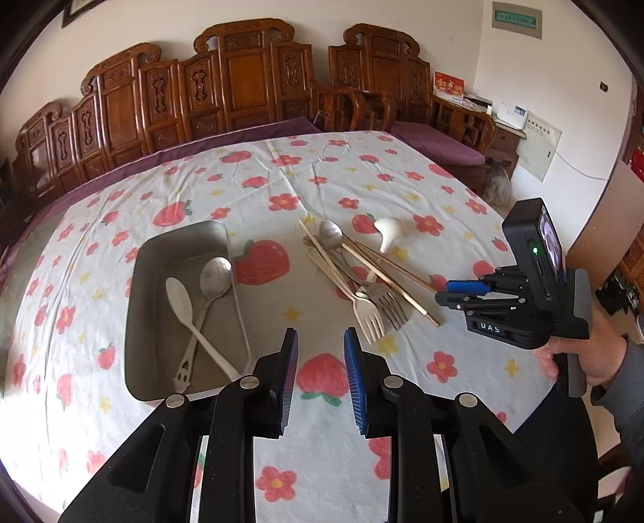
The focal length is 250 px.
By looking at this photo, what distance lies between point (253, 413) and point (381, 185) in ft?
1.53

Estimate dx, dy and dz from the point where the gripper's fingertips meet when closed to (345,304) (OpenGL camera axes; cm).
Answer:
(2.6, 0.1, -14.3)

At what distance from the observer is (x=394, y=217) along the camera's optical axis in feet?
1.27

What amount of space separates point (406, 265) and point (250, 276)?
20.2 centimetres

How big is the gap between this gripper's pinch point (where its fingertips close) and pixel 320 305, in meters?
0.14

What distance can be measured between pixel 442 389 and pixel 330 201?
1.080ft

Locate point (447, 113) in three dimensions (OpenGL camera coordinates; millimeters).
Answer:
(770, 985, -1137)

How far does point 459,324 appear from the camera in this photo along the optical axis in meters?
0.26

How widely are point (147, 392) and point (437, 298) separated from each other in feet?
1.07

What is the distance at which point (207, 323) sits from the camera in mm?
248

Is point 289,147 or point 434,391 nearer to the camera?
point 434,391

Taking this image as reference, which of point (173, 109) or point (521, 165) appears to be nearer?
point (173, 109)

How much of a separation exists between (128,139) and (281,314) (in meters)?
1.36

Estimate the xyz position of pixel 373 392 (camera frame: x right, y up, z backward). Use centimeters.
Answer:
(1.8, -4.1, -7.7)

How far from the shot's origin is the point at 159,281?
28.1cm

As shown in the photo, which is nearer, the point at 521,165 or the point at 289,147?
the point at 289,147

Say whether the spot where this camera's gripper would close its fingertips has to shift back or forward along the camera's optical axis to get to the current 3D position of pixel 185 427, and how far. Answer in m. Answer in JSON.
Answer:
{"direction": "back", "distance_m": 0.074}

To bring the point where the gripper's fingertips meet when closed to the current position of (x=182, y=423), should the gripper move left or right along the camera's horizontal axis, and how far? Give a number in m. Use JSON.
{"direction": "left", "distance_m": 0.041}

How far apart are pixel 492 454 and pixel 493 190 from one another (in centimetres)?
186.9

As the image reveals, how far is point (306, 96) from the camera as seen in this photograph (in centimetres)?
106.7

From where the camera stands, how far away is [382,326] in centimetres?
24.8

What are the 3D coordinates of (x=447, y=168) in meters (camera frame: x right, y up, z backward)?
(0.560, 0.471, -0.930)

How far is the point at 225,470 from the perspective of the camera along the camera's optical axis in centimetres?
4.1

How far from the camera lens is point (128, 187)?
0.47 m

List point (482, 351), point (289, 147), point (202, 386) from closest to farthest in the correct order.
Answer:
point (202, 386), point (482, 351), point (289, 147)

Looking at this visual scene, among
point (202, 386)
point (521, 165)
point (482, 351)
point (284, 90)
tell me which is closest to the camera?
point (202, 386)

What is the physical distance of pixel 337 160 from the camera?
0.52 meters
